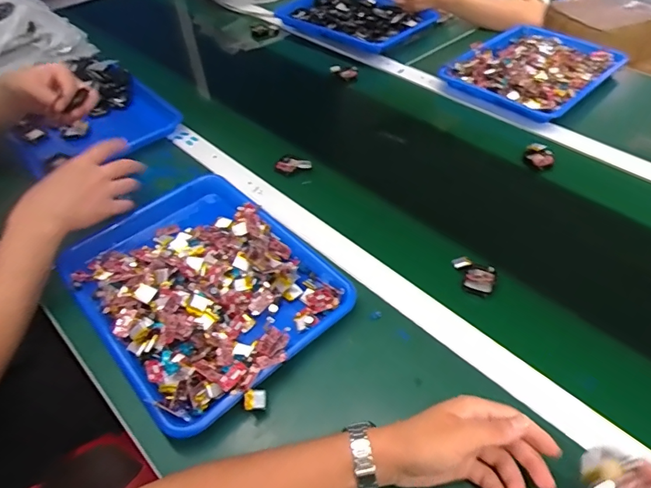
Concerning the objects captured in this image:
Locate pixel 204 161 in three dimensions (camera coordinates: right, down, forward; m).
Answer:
(-0.197, -0.135, 0.764)

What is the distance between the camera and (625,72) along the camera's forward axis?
0.878 m

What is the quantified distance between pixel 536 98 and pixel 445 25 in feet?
1.221

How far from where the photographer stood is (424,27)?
977 millimetres

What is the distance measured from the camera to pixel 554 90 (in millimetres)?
783

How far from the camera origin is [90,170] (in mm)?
589

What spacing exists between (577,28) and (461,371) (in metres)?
2.216

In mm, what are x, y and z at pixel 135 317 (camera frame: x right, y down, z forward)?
(-213, 82, 527)

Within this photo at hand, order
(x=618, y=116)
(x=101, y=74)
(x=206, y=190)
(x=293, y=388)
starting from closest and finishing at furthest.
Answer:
1. (x=293, y=388)
2. (x=206, y=190)
3. (x=618, y=116)
4. (x=101, y=74)

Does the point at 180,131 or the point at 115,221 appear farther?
the point at 180,131

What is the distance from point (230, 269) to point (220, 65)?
3.350 ft

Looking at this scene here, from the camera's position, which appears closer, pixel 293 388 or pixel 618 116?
pixel 293 388

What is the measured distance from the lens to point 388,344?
1.677 feet

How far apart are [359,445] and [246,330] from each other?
19.8 centimetres

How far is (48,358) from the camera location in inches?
27.76

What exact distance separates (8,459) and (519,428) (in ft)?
2.326

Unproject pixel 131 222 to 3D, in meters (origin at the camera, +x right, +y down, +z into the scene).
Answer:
(-0.267, -0.030, 0.648)

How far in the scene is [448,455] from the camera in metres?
0.367

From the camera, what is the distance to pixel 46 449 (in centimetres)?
72.5

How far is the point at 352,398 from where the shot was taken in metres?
0.468

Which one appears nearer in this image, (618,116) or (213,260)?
(213,260)

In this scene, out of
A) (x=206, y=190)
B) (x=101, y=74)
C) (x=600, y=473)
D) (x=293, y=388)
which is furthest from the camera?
(x=101, y=74)

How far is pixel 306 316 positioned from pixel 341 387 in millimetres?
91
